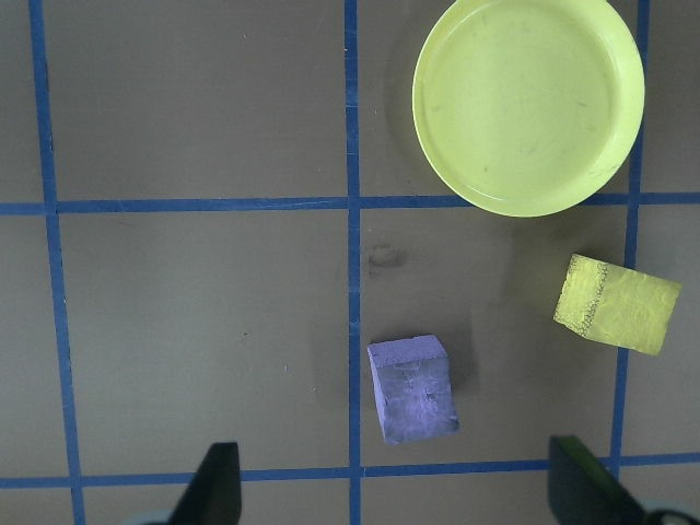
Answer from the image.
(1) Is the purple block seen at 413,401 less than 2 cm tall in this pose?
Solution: No
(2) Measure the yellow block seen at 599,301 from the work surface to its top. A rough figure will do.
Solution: 6 cm
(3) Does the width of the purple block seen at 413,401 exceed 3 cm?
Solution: Yes
